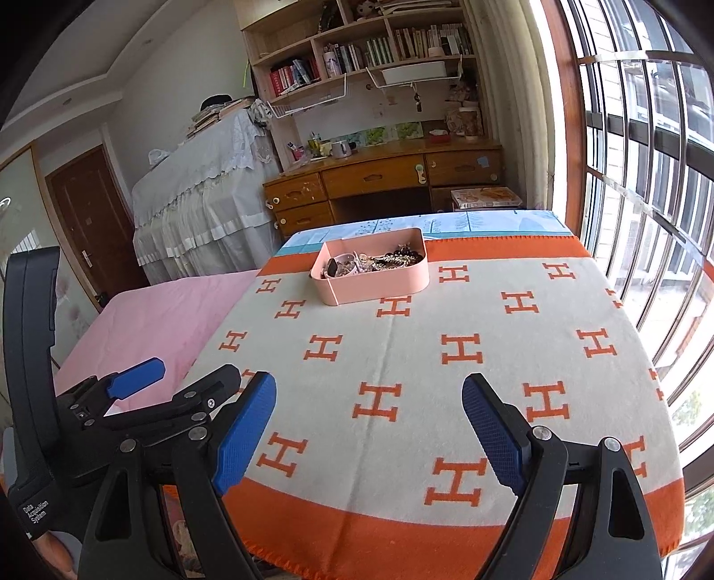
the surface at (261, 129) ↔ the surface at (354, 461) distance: 1.71 m
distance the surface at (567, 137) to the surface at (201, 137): 1.95 m
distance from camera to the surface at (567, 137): 0.61 m
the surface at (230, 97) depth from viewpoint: 1.25 m
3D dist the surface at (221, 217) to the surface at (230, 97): 0.89 m
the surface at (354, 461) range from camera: 0.23 m
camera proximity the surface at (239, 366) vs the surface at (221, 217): the surface at (239, 366)
